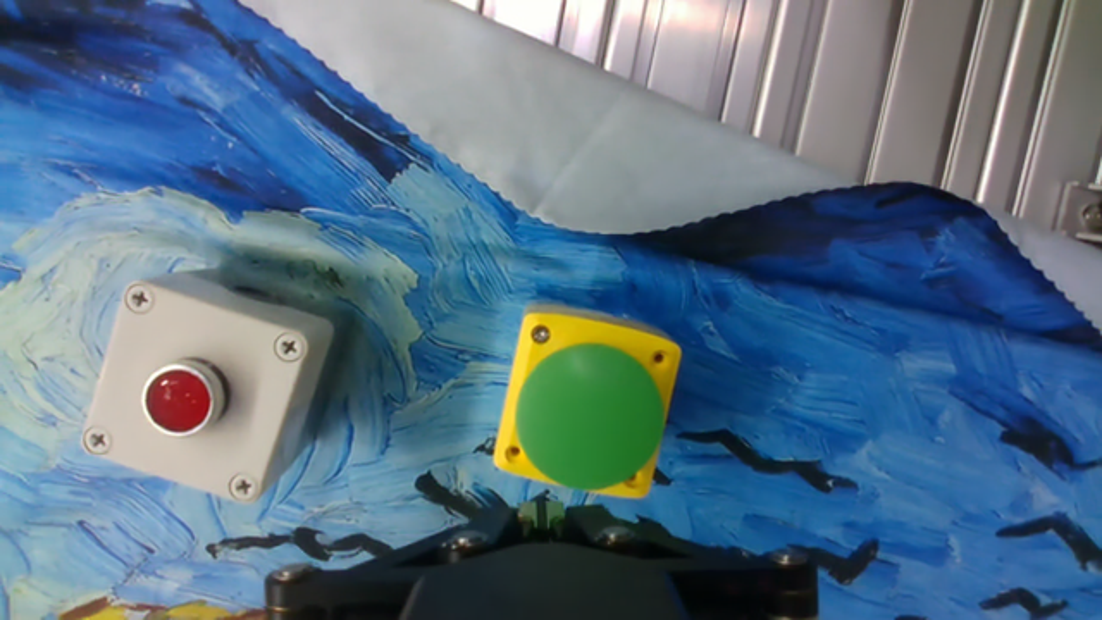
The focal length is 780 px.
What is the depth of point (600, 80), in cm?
37.3
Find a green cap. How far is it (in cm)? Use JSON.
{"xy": [591, 410], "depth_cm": 31.2}
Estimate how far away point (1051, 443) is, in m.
0.412
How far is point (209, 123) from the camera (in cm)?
37.6
